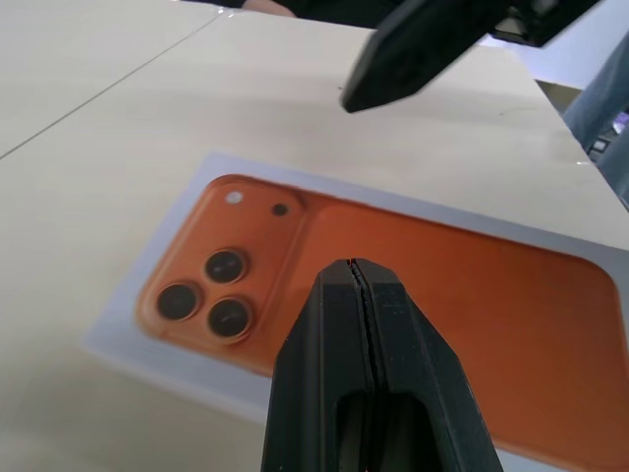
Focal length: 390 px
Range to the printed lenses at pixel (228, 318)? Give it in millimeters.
118
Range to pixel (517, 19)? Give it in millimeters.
135
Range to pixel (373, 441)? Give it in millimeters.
62
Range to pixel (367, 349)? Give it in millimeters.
63
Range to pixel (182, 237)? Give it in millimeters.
138
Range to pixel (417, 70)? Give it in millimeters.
145
